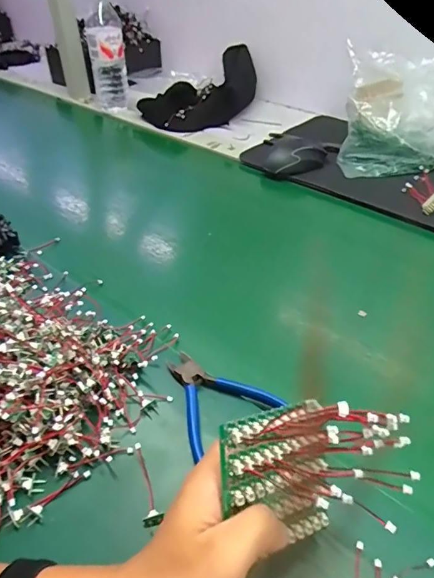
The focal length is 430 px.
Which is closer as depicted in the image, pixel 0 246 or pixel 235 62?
pixel 0 246

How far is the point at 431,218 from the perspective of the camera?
2.041 feet

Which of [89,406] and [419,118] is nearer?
[89,406]

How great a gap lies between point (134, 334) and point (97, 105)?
76.9 centimetres

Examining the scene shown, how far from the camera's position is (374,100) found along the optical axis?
2.389 ft

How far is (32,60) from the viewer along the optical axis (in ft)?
4.43

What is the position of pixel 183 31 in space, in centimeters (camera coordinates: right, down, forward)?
(-9.9, -74.7, 127.3)

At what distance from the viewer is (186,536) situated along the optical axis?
225 mm

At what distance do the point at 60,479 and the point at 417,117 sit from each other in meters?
0.77

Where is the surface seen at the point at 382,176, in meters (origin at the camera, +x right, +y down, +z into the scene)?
(0.273, -0.185, 0.726)

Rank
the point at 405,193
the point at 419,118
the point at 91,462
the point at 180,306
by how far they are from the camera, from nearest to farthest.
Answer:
1. the point at 91,462
2. the point at 405,193
3. the point at 419,118
4. the point at 180,306

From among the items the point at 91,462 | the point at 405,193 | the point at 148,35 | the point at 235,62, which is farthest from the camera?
the point at 148,35

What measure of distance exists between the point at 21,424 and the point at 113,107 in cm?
83.5

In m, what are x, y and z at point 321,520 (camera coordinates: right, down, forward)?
(0.068, 0.149, 0.277)

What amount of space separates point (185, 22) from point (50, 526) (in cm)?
136.0

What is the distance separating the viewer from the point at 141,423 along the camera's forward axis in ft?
1.22

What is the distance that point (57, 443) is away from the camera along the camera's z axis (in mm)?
342

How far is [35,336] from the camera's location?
1.165 ft

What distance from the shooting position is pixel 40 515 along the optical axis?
0.31m

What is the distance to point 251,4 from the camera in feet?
4.21

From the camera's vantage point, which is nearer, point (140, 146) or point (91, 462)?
point (91, 462)

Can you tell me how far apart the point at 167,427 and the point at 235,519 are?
145 millimetres

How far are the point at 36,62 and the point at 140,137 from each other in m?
0.64
